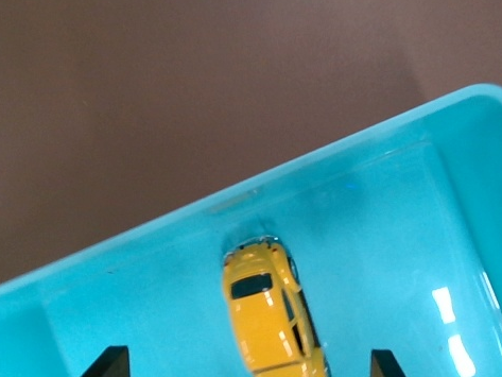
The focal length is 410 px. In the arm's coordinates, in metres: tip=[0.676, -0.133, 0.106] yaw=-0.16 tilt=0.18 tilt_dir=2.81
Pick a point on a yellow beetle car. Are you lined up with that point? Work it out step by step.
Yellow beetle car: at (276, 337)
Going straight down, the gripper lands at: (284, 300)
Error right in the image ~ -0.005 m
Error up in the image ~ -0.022 m
Image right, in the arm's axes = (cos(yaw), sin(yaw)) = (cos(-0.16), sin(-0.16)) = (0.987, -0.159)
Image up, in the arm's axes = (-sin(yaw), cos(yaw)) = (0.159, 0.987)
Move = error right * image right + error up * image up = -0.005 * (0.987, -0.159) + (-0.022) * (0.159, 0.987) = (-0.008, -0.021) m
Target = tip + move = (0.676, -0.133) + (-0.008, -0.021) = (0.668, -0.154) m
Length of the move = sqrt((-0.008)**2 + (-0.021)**2) = 0.022 m
Lined up (within 0.02 m)? 0.022 >= 0.02, so no
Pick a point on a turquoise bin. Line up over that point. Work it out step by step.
Turquoise bin: at (422, 225)
Going straight down, the gripper lands at: (284, 300)
Error right in the image ~ 0.082 m
Error up in the image ~ 0.041 m
Image right, in the arm's axes = (cos(yaw), sin(yaw)) = (cos(-0.16), sin(-0.16)) = (0.987, -0.159)
Image up, in the arm's axes = (-sin(yaw), cos(yaw)) = (0.159, 0.987)
Move = error right * image right + error up * image up = 0.082 * (0.987, -0.159) + 0.041 * (0.159, 0.987) = (0.087, 0.027) m
Target = tip + move = (0.676, -0.133) + (0.087, 0.027) = (0.763, -0.106) m
Length of the move = sqrt(0.087**2 + 0.027**2) = 0.091 m
Lined up to begin with (within 0.02 m)? 0.091 >= 0.02, so no
